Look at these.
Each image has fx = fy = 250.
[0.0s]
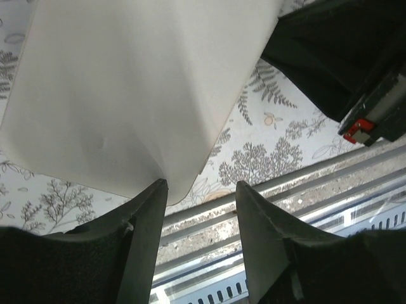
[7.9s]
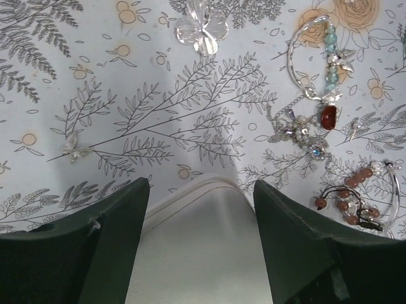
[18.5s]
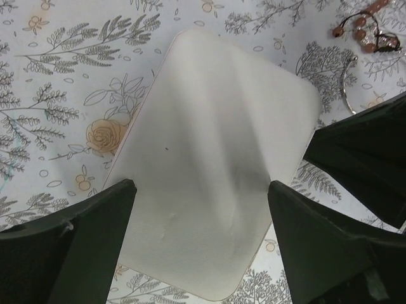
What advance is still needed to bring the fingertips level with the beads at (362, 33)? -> about 4.9 inches
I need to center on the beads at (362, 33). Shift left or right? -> right
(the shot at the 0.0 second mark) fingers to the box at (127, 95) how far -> about 2.6 inches
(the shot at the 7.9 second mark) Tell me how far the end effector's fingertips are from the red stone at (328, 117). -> about 4.6 inches
